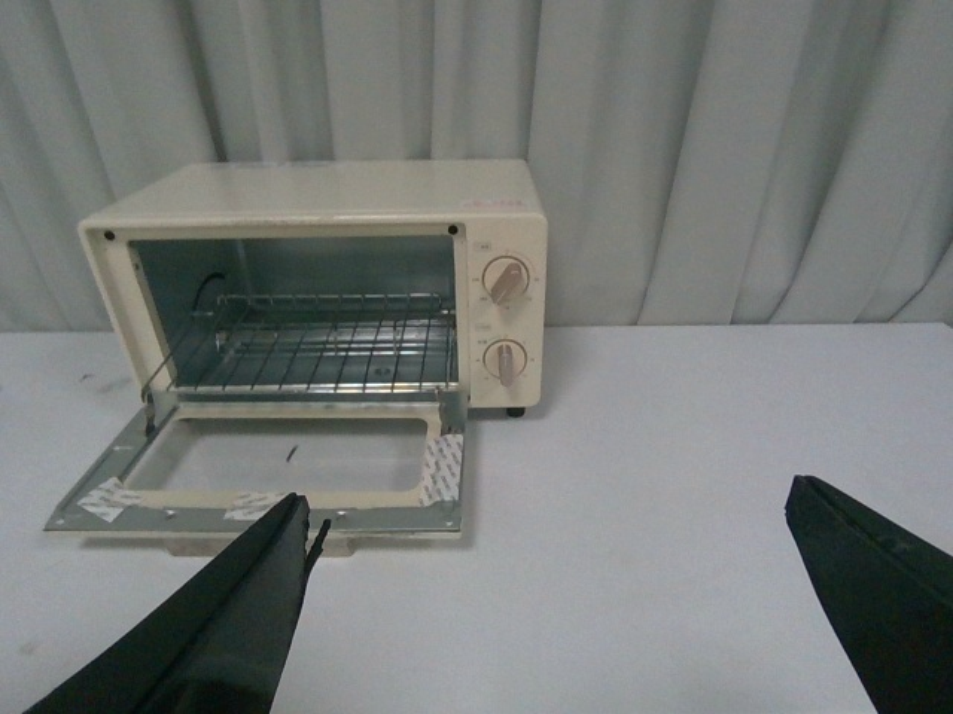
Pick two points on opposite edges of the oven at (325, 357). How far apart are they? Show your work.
True span ≈ 35.0 cm
Edges: (128, 357), (541, 357)
Span in the image = 541 - 128 = 413 px
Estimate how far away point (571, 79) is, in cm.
56.1
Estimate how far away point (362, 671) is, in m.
0.35
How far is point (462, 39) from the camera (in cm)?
54.2
